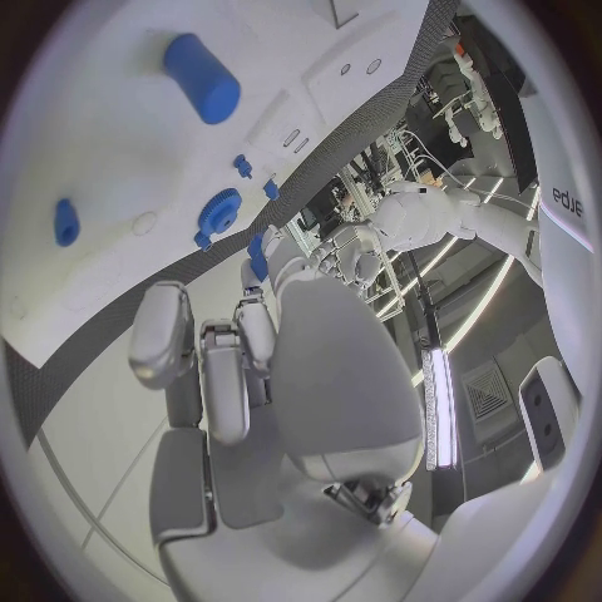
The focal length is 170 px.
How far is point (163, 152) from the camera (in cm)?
7.0
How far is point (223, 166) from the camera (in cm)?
13.4
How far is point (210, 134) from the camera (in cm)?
9.0
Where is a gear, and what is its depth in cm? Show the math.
Pixel: (220, 210)
Edge pixels: (204, 235), (236, 190)
Size in the image = √((236 − 204)² + (235 − 190)²) = 55 px
Actual size ≈ 6.0 cm
Distance from the camera = focal length × actual size / size in the image = 170 × 6.0 / 55 = 18.5 cm
